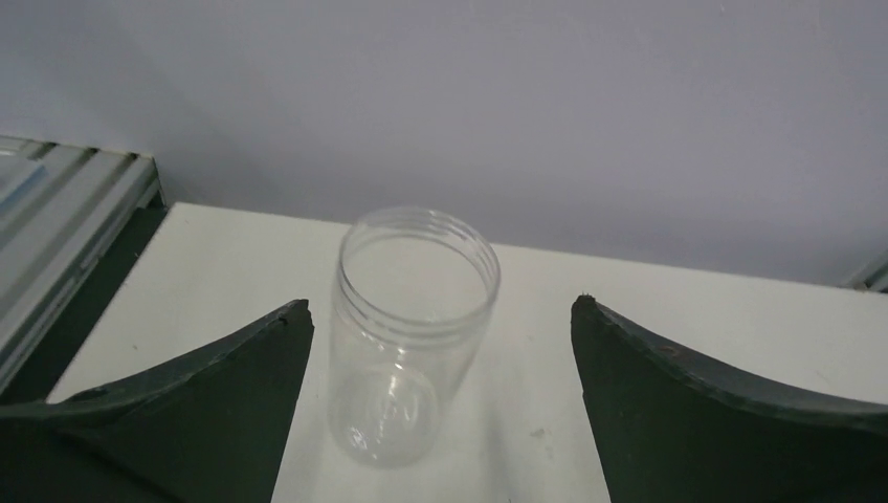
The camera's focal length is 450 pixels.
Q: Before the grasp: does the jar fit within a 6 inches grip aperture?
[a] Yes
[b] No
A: [a] Yes
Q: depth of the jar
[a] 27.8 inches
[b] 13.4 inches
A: [b] 13.4 inches
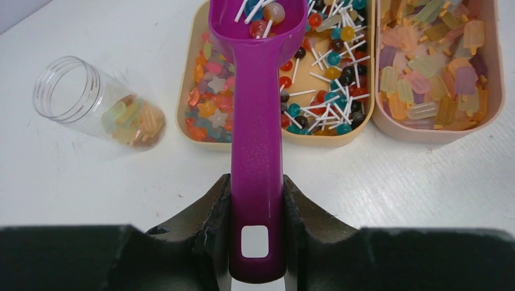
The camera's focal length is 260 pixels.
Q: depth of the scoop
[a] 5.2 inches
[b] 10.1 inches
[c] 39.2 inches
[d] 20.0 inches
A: [a] 5.2 inches
